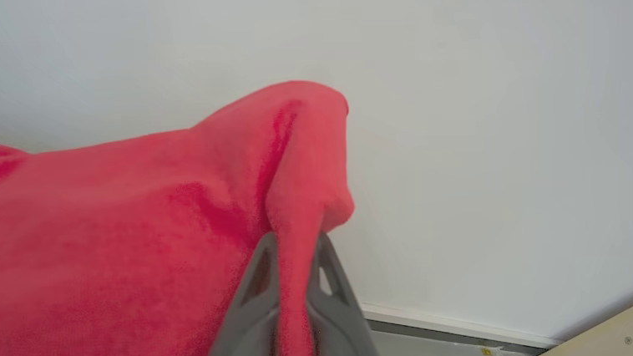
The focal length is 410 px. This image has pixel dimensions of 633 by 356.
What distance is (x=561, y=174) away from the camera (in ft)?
1.475

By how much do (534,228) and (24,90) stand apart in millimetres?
554

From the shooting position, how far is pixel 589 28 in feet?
1.143

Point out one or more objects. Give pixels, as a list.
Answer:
- white baseboard (458, 324)

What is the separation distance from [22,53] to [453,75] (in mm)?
343

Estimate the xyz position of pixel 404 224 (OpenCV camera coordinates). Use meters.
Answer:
(0.106, 0.055, 0.489)

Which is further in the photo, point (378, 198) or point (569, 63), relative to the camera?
point (378, 198)

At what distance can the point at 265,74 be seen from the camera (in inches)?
13.64

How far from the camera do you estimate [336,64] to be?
0.348 m

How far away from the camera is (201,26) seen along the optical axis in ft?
1.043

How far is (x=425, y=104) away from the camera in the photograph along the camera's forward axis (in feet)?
1.249

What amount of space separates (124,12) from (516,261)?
529 mm

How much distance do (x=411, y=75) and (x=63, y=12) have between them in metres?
0.269

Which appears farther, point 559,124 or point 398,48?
point 559,124

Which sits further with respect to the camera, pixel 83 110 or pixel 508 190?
pixel 508 190

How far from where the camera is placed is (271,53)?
0.337 metres

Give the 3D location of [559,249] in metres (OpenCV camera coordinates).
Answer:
(0.325, 0.095, 0.540)

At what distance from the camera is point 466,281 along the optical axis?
0.570 meters
